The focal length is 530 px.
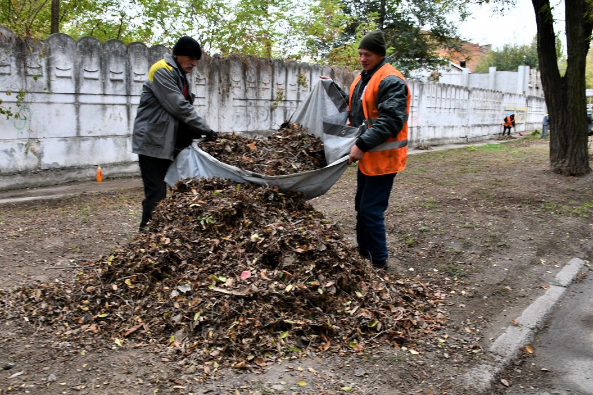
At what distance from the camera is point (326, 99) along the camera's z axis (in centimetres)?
502

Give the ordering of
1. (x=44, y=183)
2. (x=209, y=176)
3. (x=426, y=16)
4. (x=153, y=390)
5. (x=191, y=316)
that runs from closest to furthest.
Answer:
(x=153, y=390), (x=191, y=316), (x=209, y=176), (x=44, y=183), (x=426, y=16)

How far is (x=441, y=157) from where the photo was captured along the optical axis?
1570 cm

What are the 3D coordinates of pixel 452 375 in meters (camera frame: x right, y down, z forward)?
(1.01, 1.15, 3.45)

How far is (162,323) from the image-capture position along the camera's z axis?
358 cm

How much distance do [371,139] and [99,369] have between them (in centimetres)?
269

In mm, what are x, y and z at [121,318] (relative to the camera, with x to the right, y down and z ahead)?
(-1224, 847, 3679)

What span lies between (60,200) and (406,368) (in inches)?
248

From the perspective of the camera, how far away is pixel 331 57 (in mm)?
18699

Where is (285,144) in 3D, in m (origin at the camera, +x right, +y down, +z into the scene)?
(-0.10, -0.49, 4.94)

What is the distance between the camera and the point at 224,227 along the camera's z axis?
4.15m

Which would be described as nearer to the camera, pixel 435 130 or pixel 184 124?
pixel 184 124

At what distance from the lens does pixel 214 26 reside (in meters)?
15.4

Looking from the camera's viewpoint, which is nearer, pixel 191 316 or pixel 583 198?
pixel 191 316

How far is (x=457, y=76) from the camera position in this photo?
48.4m

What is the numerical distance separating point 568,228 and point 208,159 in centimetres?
511

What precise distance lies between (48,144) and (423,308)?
7.13 metres

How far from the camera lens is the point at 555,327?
14.2 ft

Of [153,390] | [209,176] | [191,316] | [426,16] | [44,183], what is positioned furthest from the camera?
[426,16]

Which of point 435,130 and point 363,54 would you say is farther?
point 435,130

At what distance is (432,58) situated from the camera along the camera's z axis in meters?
32.1

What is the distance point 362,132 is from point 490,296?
74.0 inches

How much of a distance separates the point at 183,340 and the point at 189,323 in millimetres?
133
